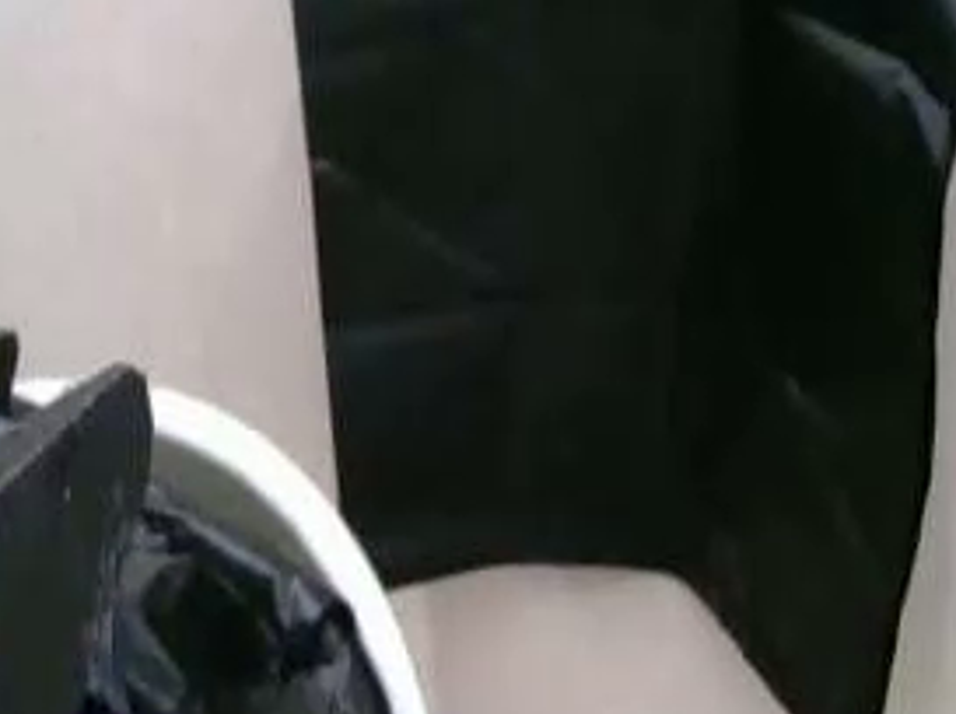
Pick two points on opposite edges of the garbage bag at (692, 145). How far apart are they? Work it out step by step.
Physical size ≈ 25.5 cm
Edge pixels: (307, 102), (947, 174)
Size in the image = √((947 - 307)² + (174 - 102)²) = 644 px
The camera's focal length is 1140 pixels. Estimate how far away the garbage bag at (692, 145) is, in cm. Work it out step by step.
Depth = focal length · physical size / size in the image = 1140 · 25.5 / 644 = 45.1 cm
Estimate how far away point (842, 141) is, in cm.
41.1
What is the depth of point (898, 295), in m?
0.40
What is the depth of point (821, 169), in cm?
42.4
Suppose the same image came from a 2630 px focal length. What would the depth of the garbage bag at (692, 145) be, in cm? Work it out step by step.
Depth = focal length · physical size / size in the image = 2630 · 25.5 / 644 = 104.1 cm
